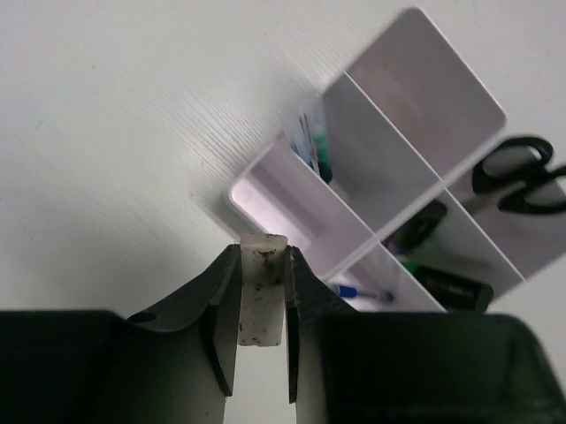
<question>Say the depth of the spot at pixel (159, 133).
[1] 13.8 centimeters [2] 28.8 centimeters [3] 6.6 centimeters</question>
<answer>2</answer>
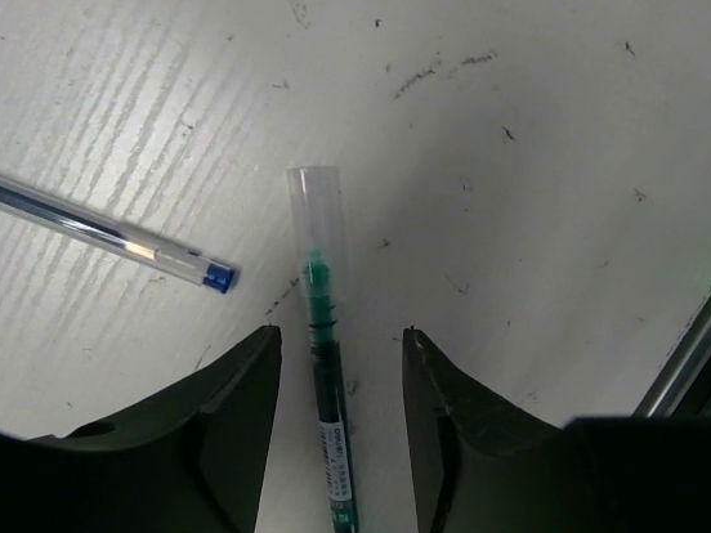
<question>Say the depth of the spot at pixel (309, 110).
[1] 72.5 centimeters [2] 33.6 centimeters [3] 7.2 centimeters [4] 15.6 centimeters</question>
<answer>4</answer>
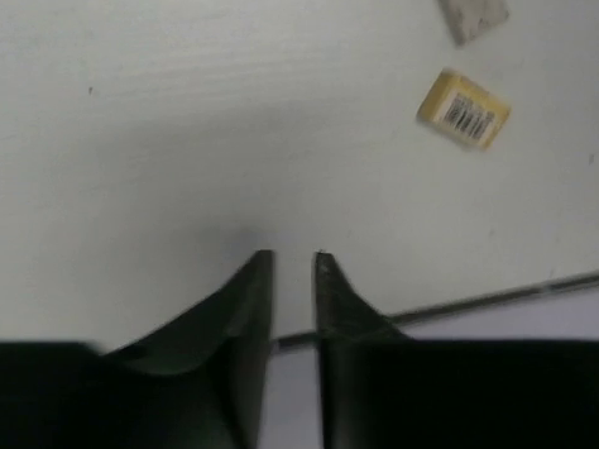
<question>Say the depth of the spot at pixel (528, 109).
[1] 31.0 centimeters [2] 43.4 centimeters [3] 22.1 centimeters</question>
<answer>3</answer>
